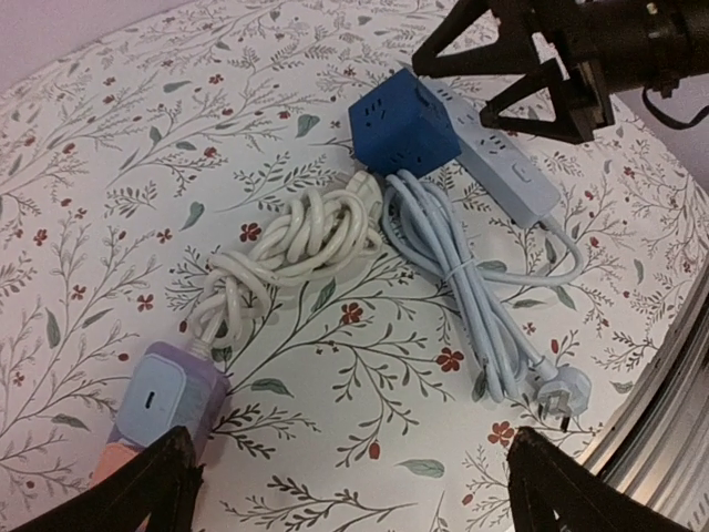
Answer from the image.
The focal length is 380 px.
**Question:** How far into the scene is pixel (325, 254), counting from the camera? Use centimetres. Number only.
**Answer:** 22.9

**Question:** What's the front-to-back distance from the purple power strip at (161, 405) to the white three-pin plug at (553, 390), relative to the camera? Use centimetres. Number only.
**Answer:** 6.5

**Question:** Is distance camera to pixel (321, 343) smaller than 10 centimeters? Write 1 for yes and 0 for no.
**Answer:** 0

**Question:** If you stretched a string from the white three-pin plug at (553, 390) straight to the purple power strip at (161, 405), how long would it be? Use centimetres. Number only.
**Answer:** 22.8

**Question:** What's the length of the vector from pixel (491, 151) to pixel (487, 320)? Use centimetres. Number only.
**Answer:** 15.6

